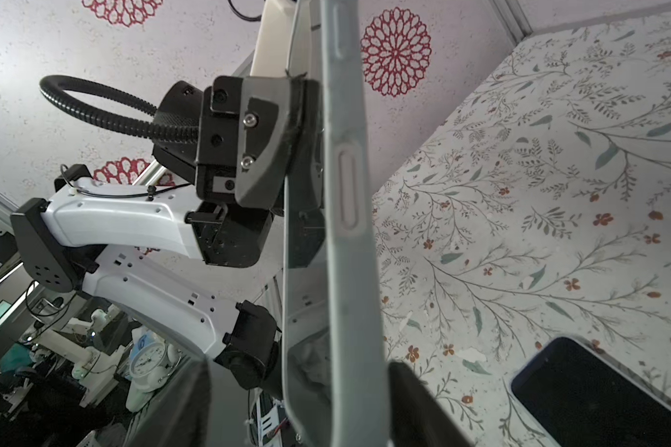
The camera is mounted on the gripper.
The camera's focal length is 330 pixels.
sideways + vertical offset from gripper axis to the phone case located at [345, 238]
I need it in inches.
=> 0.4 to the right, 2.0 up
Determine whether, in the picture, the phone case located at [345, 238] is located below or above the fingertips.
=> above
